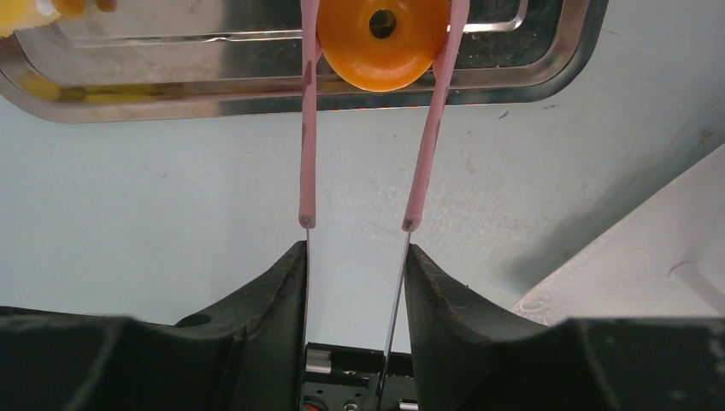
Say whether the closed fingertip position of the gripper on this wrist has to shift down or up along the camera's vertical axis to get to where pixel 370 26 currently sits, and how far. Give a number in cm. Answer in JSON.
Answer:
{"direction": "up", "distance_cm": 10.0}

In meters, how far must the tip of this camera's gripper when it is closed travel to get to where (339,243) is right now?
0.145

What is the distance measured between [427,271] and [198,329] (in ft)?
0.216

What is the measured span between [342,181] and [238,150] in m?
0.074

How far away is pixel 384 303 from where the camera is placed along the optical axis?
33.1 centimetres

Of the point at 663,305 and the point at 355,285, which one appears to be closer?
the point at 355,285

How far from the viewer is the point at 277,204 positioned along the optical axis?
27.1 centimetres

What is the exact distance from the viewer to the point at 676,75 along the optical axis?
0.238 m

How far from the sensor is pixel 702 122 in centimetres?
25.6

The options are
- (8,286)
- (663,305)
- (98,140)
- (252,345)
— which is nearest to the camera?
(252,345)

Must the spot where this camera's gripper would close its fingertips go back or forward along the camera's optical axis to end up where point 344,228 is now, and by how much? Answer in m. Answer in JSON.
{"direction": "forward", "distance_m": 0.136}

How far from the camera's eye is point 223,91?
8.71 inches

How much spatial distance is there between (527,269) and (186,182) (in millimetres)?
283

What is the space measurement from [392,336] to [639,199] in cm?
24.1

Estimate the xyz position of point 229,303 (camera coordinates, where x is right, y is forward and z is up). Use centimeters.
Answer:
(-3.2, 8.5, -2.3)

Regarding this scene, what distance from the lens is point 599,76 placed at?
0.773 feet

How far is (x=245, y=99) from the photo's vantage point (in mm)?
220

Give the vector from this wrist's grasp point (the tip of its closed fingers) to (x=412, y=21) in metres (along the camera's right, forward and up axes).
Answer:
(0.022, 0.004, 0.095)

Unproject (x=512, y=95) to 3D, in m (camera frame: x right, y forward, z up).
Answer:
(0.092, 0.228, 0.069)

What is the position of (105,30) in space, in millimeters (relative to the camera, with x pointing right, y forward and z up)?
(-146, 204, 99)

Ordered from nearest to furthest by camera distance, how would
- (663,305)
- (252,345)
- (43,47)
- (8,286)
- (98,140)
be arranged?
(252,345), (43,47), (98,140), (8,286), (663,305)

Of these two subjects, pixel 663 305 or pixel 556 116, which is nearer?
pixel 556 116

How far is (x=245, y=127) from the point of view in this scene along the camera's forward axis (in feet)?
0.785

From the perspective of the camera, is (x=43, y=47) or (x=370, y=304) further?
(x=370, y=304)

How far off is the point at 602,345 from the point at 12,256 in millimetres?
384

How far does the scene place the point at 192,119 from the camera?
0.234 m

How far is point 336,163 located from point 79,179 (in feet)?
0.583
